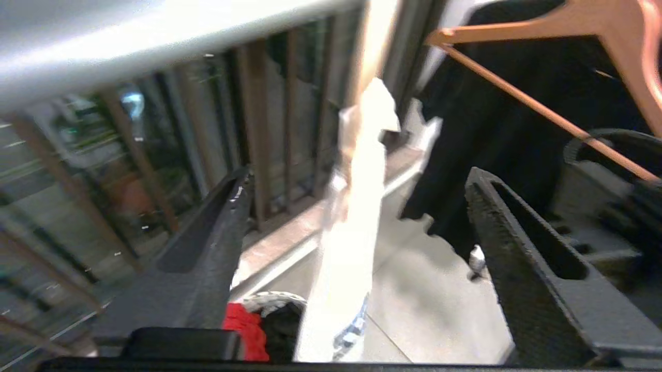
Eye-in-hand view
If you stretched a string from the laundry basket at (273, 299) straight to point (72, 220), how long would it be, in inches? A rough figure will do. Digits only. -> 23
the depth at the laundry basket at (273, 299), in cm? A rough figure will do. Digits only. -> 105
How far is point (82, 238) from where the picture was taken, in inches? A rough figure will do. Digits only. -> 29
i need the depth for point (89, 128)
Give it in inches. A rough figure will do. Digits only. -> 23
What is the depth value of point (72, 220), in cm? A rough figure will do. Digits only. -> 69
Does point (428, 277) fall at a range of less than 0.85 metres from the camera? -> No
